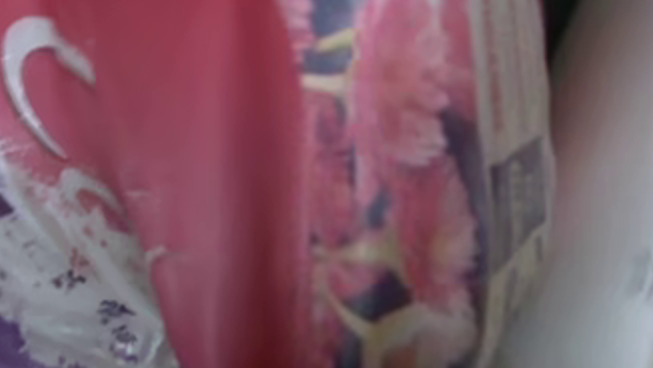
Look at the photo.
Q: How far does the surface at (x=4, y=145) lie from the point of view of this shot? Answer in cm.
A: ~7.8 cm
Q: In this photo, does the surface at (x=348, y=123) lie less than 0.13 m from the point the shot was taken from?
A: yes
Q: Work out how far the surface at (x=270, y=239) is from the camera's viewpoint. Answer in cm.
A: ~6.5 cm
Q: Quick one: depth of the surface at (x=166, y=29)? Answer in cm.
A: ~6.5 cm
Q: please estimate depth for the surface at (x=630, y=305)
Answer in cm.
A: ~9.3 cm
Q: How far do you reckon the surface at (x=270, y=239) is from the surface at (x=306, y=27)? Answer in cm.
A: ~2.1 cm
